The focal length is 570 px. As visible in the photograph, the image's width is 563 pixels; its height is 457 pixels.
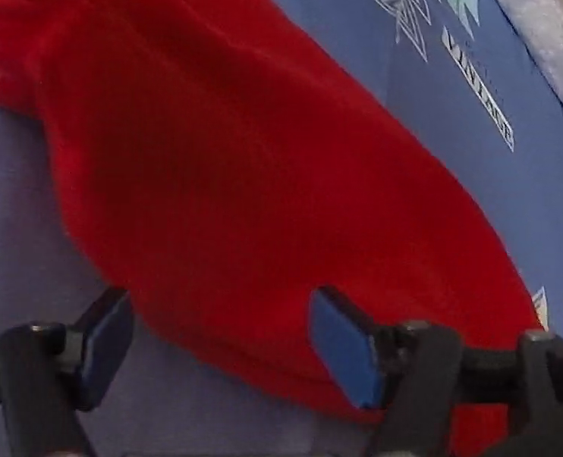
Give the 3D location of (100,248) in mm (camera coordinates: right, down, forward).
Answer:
(-58, 7, 177)

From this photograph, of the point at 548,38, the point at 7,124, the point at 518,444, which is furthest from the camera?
the point at 548,38

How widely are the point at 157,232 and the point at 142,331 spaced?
40mm

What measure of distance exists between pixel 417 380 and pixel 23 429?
0.058 m

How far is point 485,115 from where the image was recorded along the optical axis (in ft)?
1.820

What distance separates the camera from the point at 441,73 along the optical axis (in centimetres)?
49.2

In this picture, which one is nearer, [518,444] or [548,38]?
[518,444]

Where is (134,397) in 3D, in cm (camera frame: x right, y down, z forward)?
(-5.1, 6.1, 19.1)

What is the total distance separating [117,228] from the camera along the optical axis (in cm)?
17.7

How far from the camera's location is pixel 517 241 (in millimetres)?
534

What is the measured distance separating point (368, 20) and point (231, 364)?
303 millimetres

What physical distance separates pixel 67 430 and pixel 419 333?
0.209 feet

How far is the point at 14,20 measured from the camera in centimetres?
14.8

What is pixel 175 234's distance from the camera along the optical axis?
0.189 metres

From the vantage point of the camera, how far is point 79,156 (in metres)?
0.164

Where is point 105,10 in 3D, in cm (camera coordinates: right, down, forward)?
(-5.6, -7.0, 16.6)

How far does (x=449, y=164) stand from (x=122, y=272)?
333 millimetres

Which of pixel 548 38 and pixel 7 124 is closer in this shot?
pixel 7 124

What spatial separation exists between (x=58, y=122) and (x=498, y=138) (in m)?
0.508

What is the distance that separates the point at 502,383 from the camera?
96mm

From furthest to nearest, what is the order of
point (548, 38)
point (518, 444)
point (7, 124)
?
point (548, 38), point (7, 124), point (518, 444)

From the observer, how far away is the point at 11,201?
17.4cm
